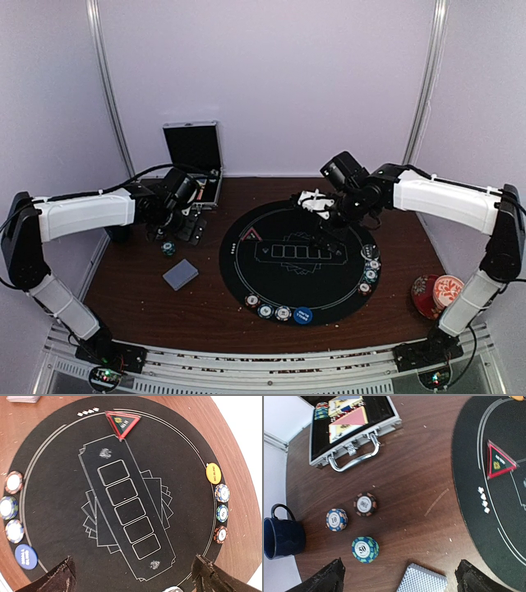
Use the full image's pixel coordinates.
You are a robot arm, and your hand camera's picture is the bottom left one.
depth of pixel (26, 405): 199 mm
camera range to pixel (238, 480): 310 mm
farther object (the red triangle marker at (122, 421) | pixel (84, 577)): the red triangle marker at (122, 421)
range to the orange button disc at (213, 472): 279 mm
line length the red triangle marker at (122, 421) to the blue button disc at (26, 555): 305 mm
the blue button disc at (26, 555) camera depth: 177 mm
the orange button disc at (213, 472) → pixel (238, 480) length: 115 mm
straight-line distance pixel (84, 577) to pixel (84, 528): 92 mm
